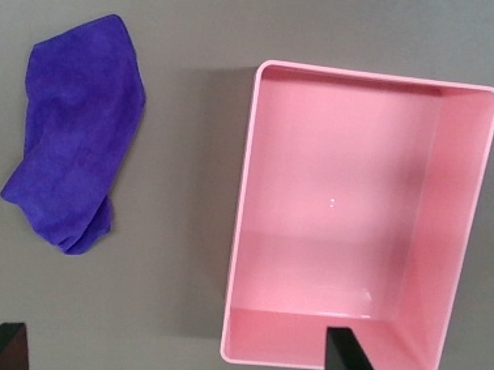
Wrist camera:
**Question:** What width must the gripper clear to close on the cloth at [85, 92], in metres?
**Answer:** 0.120 metres

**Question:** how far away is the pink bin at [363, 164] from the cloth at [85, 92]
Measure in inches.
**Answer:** 13.1 inches

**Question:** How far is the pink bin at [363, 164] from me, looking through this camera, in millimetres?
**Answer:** 598 millimetres from the camera.

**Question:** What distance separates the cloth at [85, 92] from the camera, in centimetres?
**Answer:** Close to 56.8 centimetres.

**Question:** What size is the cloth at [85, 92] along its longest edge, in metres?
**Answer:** Around 0.263 metres long.

